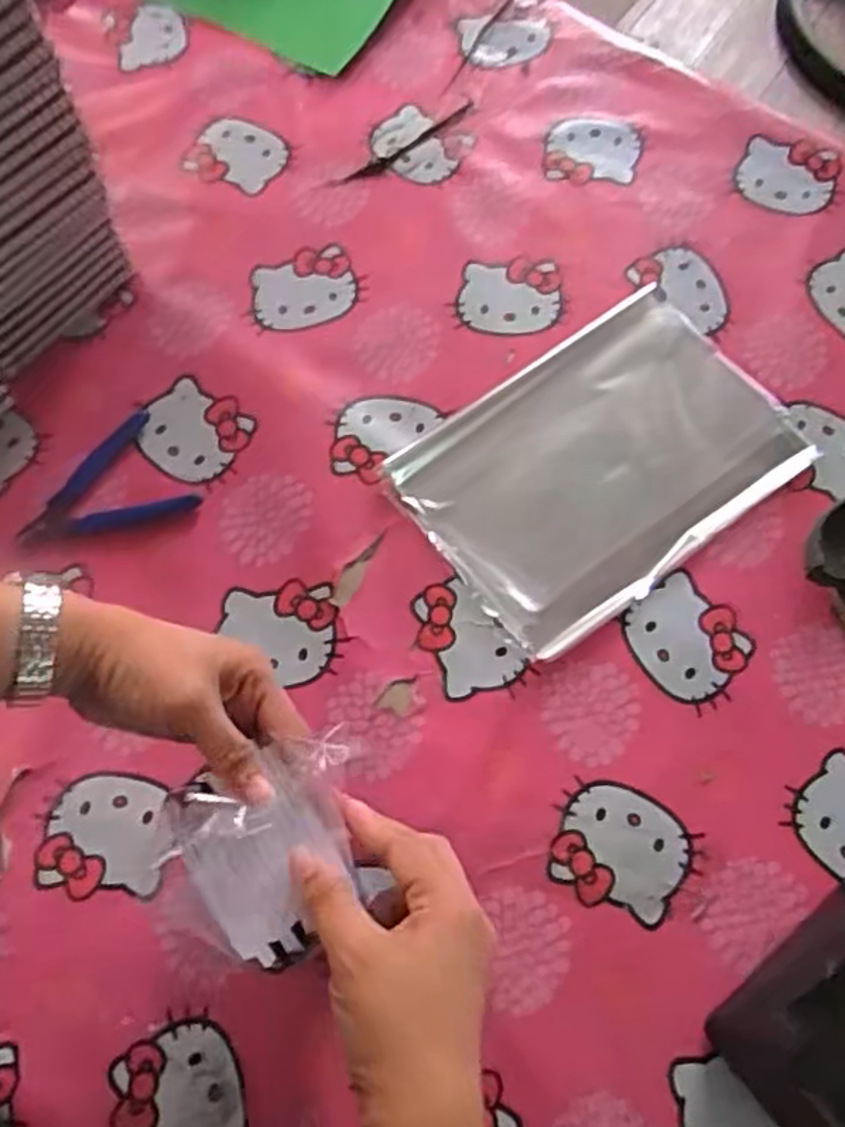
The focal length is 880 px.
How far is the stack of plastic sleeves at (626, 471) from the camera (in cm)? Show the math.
Endpoints: (463, 584), (739, 366)
Real size ≈ 25.1 cm
Size in pixels = √((739 − 463)² + (584 − 366)²) = 352 px
Depth = focal length × real size ÷ size in pixels = 880 × 25.1 ÷ 352 = 62.8 cm
